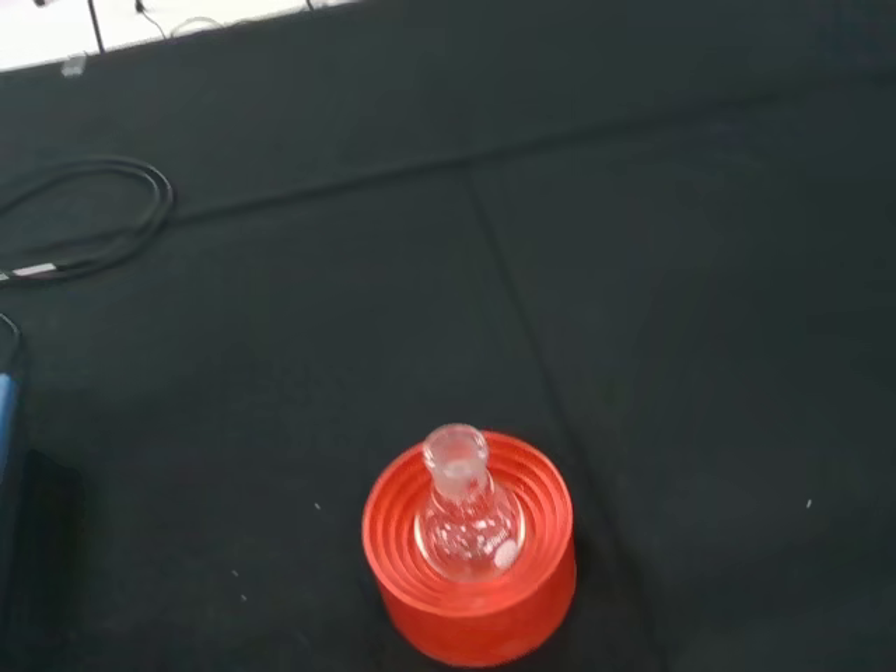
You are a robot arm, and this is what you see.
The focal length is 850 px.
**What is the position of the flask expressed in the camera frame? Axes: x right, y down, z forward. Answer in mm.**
(4, 75, 363)

